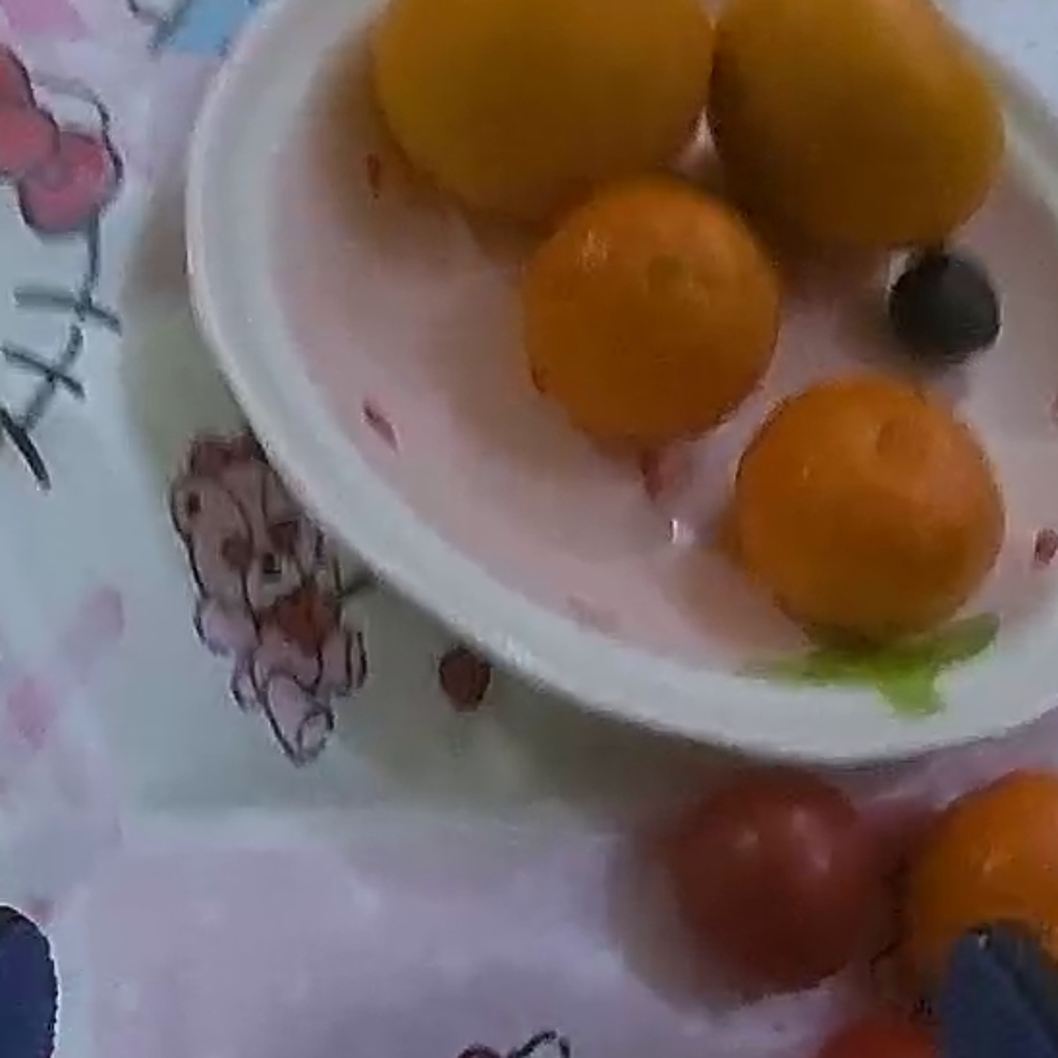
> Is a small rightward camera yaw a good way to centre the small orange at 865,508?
yes
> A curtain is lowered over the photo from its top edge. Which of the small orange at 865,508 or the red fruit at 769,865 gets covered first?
the small orange
